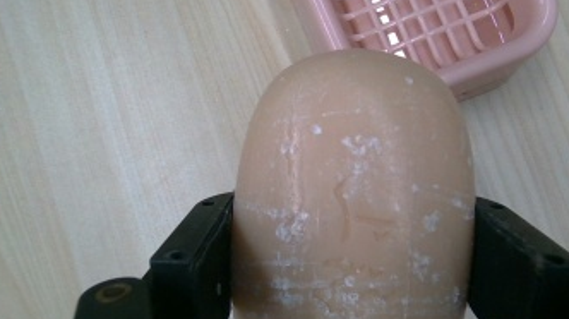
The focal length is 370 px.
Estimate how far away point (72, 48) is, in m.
0.176
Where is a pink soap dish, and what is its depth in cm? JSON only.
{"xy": [468, 30], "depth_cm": 15.1}
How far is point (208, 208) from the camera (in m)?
0.085
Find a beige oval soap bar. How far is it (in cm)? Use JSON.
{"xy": [353, 194], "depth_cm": 7.2}
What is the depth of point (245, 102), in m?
0.170
